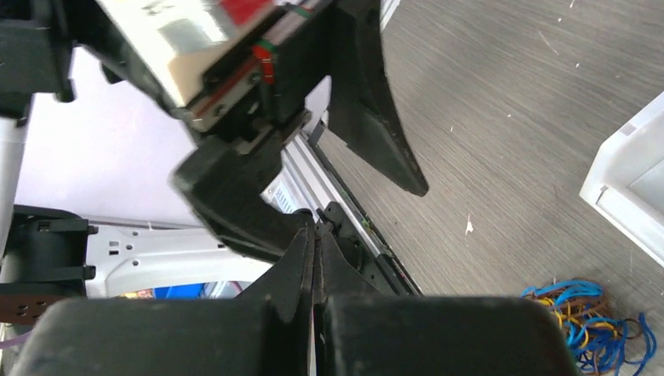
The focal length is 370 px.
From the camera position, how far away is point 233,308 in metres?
0.034

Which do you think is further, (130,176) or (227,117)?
(130,176)

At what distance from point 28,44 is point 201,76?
0.088 meters

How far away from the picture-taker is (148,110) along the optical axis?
59.0 centimetres

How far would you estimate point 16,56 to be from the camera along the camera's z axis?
16.0 centimetres

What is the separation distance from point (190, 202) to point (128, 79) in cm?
9.5

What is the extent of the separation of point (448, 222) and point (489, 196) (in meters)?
0.057

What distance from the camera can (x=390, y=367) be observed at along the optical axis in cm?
3.0

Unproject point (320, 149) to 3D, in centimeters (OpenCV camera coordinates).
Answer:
(-2.1, -6.9, 66.4)

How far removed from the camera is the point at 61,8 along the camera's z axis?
0.545 feet

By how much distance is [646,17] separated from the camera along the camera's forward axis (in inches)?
12.62

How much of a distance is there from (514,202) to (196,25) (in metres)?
0.359

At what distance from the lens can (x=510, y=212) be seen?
382 mm

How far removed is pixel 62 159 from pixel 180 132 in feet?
0.619

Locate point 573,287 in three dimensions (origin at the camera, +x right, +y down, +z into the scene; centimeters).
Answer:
(21.0, 8.6, 32.3)

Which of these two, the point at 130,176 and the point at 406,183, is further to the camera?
the point at 130,176

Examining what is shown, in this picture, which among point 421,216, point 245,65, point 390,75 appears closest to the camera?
point 245,65

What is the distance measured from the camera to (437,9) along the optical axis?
0.499m

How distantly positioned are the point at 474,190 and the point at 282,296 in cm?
37.8

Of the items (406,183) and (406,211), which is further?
(406,211)

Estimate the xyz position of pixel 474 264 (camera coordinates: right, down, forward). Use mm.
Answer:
(154, 83, 402)

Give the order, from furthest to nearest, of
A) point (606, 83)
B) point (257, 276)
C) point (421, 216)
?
point (421, 216), point (257, 276), point (606, 83)

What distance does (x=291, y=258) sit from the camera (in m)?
0.106
